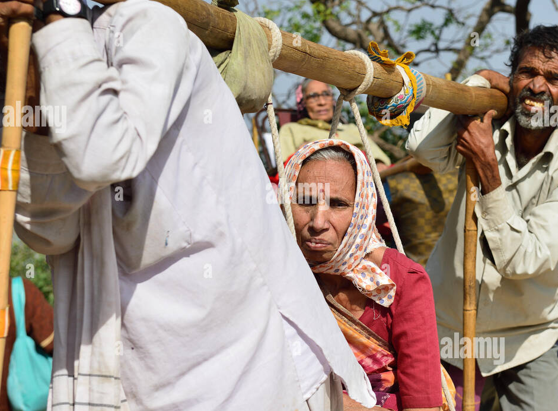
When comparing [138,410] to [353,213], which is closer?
[138,410]

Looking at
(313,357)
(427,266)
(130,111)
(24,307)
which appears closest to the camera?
(130,111)

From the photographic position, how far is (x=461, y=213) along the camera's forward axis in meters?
3.31

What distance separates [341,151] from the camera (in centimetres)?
245

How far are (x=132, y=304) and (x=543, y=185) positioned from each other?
2240mm

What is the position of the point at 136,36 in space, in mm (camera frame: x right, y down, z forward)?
(-261, -310, 1440)

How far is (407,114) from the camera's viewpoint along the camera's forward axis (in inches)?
105

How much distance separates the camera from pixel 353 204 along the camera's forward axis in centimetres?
240

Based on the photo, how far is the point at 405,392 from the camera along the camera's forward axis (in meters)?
2.36

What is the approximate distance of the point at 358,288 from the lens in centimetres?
242

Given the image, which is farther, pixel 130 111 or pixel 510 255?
pixel 510 255

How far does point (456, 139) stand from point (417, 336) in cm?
113

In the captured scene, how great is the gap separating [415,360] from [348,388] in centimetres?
63

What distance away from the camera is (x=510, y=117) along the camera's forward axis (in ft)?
11.2

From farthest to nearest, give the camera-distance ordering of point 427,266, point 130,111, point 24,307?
point 24,307 → point 427,266 → point 130,111

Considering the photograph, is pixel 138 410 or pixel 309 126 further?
pixel 309 126

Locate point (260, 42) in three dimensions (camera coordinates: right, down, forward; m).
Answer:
(-0.05, -0.40, 1.93)

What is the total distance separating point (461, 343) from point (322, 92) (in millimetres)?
2414

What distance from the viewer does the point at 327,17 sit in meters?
6.79

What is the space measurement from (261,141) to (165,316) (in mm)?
3724

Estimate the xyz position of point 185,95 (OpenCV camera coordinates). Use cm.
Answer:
(-18, -21, 149)

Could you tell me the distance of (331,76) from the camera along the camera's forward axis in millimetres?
2332

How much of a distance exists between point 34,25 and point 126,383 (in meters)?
0.71
